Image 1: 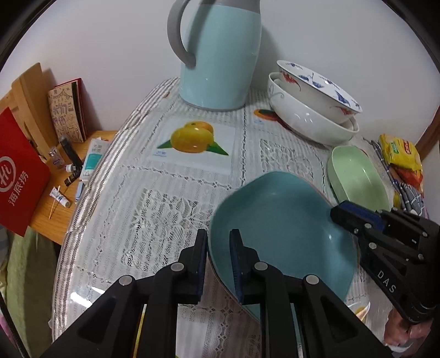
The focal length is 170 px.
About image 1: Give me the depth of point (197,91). 23.5 cm
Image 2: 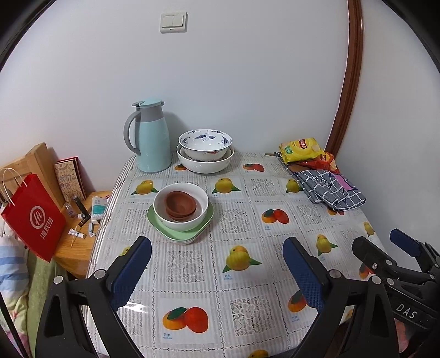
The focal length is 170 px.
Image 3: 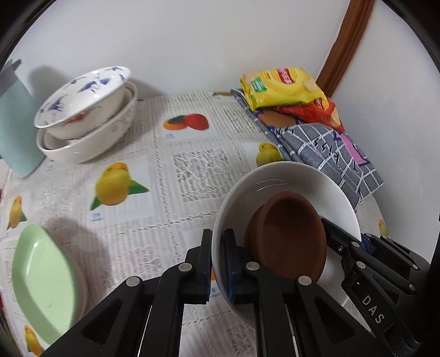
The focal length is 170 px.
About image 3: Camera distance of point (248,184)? 11.0 cm
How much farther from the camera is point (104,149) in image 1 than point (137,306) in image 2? 11.4 cm
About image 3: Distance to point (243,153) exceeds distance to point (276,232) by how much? 15.3 cm
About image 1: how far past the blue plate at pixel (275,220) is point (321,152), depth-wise 9.1 cm
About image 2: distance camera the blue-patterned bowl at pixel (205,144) 62.1 cm
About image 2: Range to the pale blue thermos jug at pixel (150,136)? 47.0 cm
